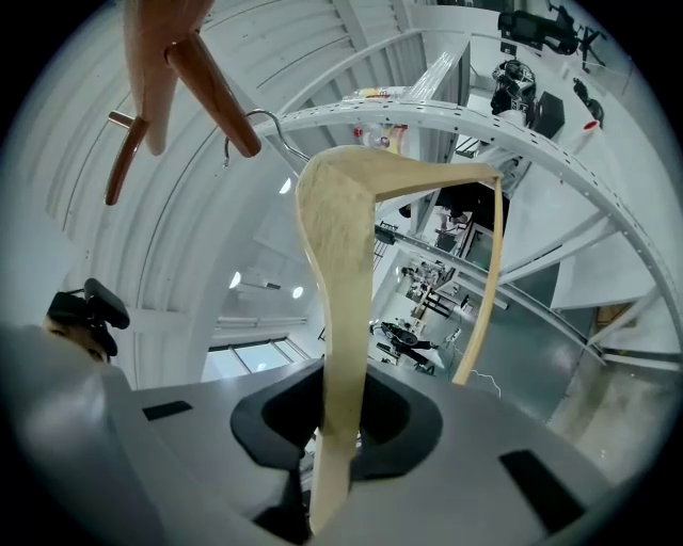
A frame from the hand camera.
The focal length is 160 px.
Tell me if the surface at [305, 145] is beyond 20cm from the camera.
yes
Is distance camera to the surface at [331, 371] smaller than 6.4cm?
no
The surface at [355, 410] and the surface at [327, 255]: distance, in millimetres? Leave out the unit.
93
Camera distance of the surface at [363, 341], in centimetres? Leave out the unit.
8
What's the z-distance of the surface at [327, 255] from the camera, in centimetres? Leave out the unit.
9
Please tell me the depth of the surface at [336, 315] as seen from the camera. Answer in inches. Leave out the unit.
3
